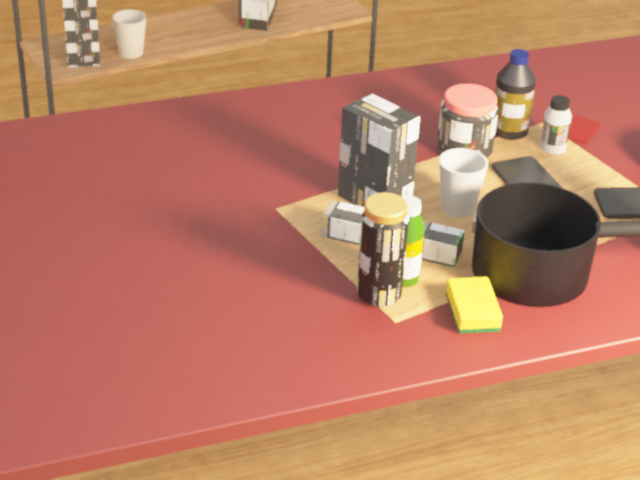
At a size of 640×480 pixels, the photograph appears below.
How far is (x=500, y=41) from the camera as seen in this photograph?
433.4 cm

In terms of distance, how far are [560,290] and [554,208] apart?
0.154 meters

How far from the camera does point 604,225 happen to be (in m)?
1.802

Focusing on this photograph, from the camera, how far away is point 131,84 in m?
4.009

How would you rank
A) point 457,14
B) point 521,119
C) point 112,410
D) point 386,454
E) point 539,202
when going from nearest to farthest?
point 112,410
point 539,202
point 521,119
point 386,454
point 457,14

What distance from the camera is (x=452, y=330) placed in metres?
1.756

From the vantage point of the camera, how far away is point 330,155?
2.105m

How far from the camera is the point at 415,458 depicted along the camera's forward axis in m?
2.752

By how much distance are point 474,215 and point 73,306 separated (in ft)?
1.960

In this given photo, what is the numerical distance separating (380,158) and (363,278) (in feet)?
0.717

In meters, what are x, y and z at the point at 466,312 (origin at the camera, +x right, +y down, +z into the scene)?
(0.194, 0.096, 1.745)

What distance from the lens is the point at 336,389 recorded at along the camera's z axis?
1.653 meters

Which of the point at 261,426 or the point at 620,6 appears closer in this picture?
the point at 261,426

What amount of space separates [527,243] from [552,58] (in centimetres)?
60.6

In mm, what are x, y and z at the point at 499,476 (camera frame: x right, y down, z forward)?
(370, 487, 2718)

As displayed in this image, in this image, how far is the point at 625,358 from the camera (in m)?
3.040

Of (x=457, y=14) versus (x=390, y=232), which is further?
(x=457, y=14)
